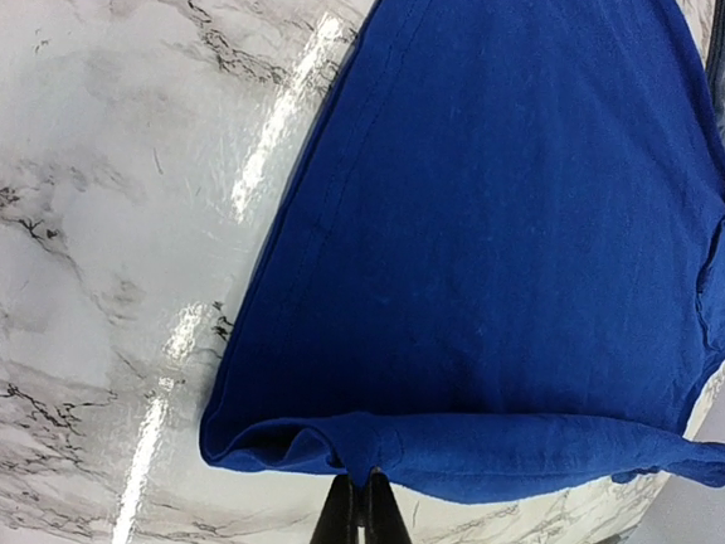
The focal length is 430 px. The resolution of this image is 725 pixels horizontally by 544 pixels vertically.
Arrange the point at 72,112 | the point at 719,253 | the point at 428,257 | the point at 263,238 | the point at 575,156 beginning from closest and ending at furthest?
the point at 72,112, the point at 263,238, the point at 428,257, the point at 575,156, the point at 719,253

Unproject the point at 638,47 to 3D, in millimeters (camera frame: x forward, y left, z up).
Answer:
(200, -172, 139)

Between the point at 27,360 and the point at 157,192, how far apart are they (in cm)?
8.2

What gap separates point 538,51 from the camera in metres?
0.169

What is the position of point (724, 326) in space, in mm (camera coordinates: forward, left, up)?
(414, -475, -72)

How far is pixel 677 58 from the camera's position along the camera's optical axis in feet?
0.716

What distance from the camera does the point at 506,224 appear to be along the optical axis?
0.625ft

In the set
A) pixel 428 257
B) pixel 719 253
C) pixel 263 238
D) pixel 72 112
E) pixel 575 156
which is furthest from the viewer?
pixel 719 253

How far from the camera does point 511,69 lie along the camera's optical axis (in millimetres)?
166

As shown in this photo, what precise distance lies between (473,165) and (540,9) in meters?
0.088

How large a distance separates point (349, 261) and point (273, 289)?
0.031 m

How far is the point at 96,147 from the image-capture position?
11.4 centimetres

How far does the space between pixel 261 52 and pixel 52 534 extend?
9.26 inches

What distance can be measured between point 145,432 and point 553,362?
0.743 feet

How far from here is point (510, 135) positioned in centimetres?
17.7

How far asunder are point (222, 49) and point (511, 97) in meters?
0.123

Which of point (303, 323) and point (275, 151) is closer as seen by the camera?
point (275, 151)

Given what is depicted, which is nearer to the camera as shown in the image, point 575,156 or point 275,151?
point 275,151

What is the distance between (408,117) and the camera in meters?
0.154

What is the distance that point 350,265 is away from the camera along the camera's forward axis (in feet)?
0.535

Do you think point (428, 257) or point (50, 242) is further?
point (428, 257)

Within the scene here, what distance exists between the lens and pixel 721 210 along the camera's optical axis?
309mm

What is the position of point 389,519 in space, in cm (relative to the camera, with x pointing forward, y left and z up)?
(7.1, -0.5, -4.6)
